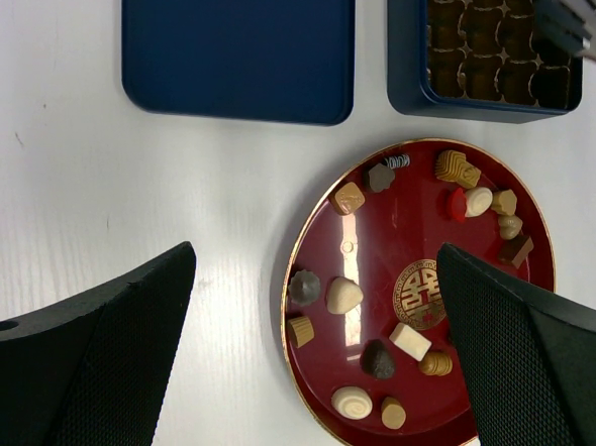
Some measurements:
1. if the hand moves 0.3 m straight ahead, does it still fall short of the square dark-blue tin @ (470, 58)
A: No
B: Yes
A
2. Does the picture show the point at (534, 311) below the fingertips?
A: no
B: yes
B
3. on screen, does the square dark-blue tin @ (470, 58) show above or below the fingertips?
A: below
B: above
B
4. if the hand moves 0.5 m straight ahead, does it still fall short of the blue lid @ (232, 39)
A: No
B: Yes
A
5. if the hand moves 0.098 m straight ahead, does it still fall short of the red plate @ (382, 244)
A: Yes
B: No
A
